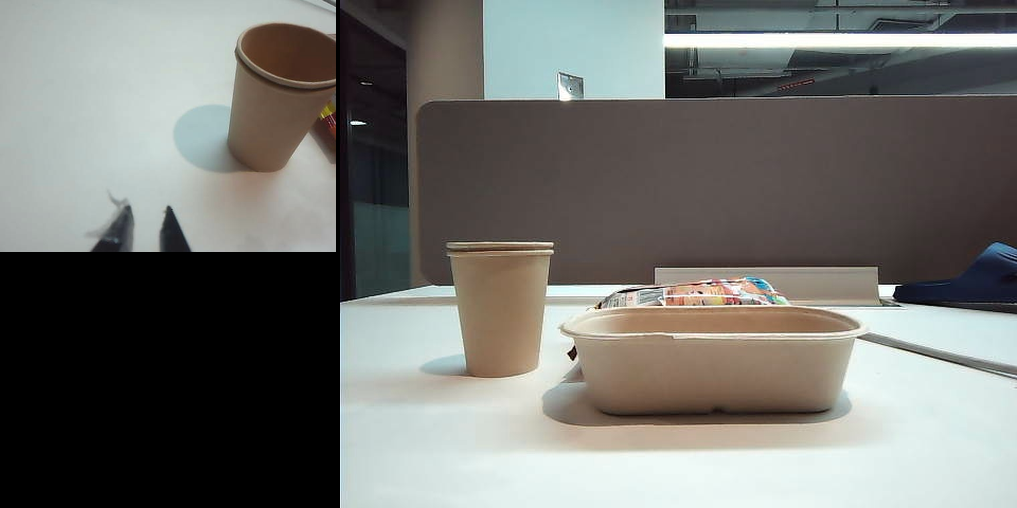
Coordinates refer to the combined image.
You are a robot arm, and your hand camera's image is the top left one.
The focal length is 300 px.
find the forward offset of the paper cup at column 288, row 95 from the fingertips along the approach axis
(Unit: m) 0.093 metres ahead.
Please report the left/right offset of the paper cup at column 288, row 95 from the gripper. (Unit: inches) From here, 2.9 inches right.
